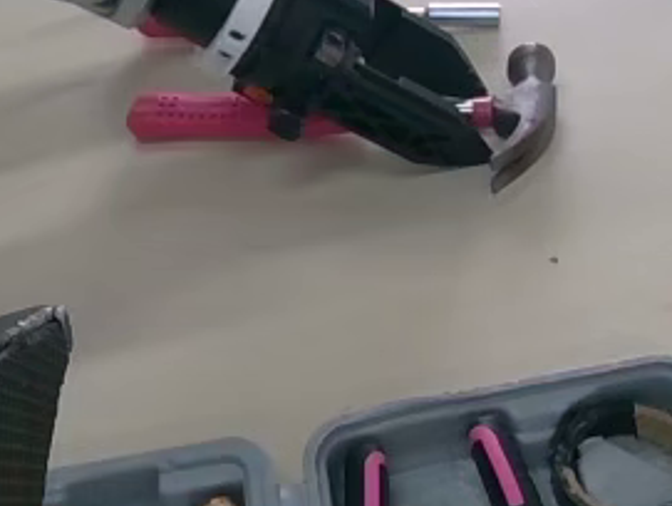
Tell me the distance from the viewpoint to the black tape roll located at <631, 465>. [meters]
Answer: Somewhere near 0.274 m.
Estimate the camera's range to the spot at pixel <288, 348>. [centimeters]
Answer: The depth is 32.9 cm.
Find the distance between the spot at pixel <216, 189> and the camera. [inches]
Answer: 15.4 in from the camera.
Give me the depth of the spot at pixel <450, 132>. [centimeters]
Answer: Roughly 37.2 cm from the viewpoint.
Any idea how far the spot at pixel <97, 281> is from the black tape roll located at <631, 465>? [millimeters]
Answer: About 198 mm.
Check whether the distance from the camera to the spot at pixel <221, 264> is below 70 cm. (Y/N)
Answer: Y.
